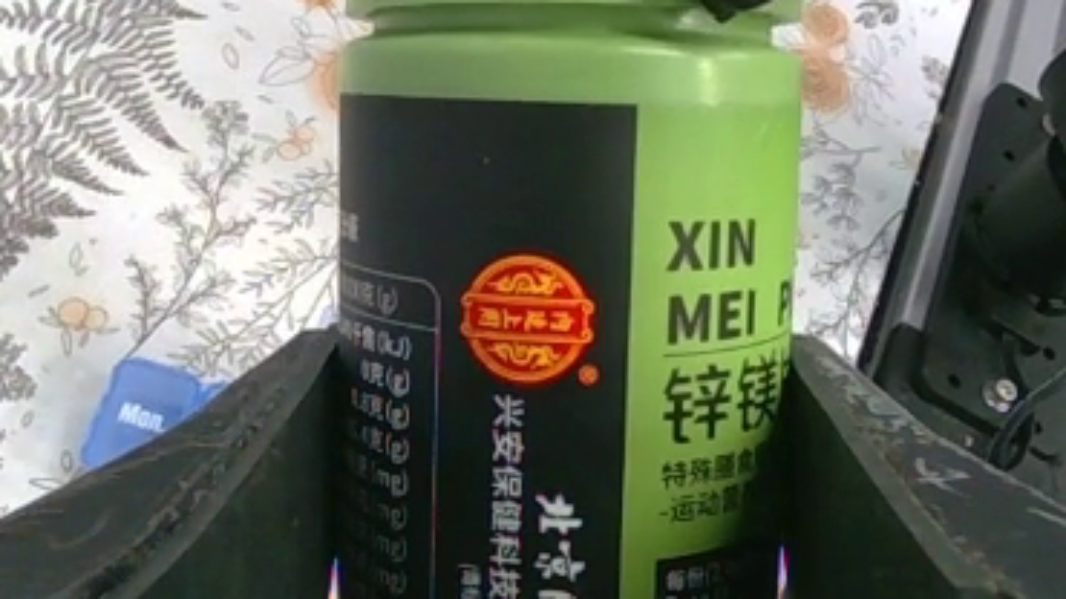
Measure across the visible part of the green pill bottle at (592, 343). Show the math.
Real span ≈ 4.5 cm
Endpoints: (343, 339), (786, 347)
Span in the image = √((786 - 343)² + (347 - 339)²) = 443 px
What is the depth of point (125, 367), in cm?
39.9
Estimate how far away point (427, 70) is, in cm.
11.5
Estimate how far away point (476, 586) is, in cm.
11.6
